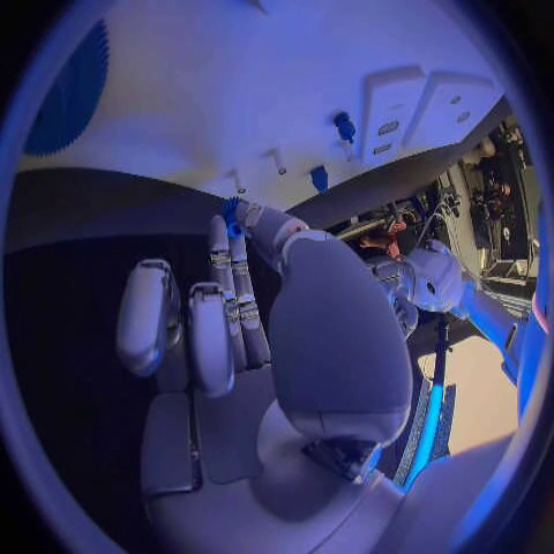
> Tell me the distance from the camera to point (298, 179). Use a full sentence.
Judging by eye, point (298, 179) is 7.3 inches from the camera.
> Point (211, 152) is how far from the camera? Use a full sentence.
The estimated depth of point (211, 152) from the camera is 4.0 inches.
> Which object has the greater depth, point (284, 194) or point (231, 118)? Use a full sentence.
Looking at point (284, 194) and point (231, 118), the one further back is point (284, 194).
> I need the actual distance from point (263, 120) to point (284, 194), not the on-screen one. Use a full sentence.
The direct distance between point (263, 120) and point (284, 194) works out to 5.1 inches.
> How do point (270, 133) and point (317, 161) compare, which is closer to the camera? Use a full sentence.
Point (270, 133) and point (317, 161) differ in depth, and the closer of them is point (270, 133).
